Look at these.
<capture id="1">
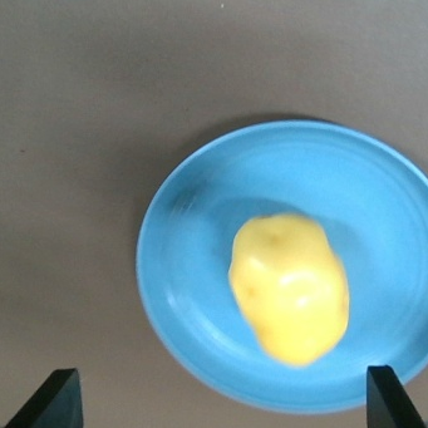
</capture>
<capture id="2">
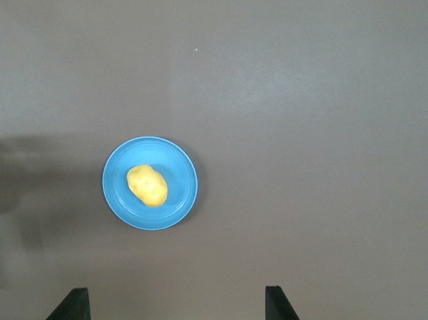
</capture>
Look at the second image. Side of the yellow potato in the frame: left.
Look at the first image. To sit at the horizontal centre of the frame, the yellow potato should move left.
